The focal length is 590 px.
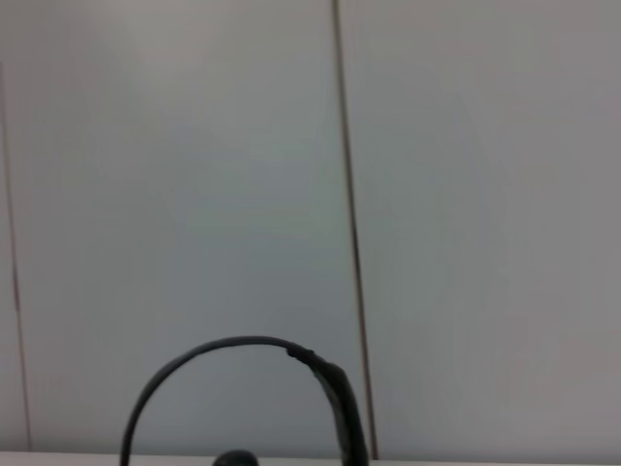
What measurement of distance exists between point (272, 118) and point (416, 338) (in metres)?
0.238

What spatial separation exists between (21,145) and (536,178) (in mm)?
523

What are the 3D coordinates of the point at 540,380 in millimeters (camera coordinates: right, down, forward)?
(182, 119, 483)

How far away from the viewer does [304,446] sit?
1.817 feet

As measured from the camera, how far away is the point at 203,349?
58.0 centimetres

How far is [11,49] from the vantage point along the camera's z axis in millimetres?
640

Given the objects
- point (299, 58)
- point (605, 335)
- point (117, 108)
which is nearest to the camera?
point (605, 335)

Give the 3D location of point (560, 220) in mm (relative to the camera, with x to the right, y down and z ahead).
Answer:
(195, -11, 474)

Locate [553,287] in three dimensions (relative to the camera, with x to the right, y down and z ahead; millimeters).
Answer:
(191, 43, 477)

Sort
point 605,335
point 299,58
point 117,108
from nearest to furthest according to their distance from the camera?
point 605,335
point 299,58
point 117,108

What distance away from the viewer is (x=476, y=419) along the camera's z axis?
50.0cm

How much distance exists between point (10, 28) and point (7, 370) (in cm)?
37.4

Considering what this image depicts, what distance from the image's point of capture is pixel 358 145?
1.708 feet

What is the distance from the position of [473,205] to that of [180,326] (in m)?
0.306

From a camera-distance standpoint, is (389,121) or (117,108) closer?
(389,121)

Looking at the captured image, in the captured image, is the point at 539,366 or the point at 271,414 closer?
the point at 539,366

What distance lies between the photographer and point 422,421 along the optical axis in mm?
514

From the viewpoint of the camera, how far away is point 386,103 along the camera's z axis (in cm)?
51.1

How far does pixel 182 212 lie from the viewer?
581mm

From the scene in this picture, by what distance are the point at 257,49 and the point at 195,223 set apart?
0.177m

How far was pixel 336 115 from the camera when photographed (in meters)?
0.527

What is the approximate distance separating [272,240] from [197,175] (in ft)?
0.329

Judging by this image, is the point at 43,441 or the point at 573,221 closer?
the point at 573,221
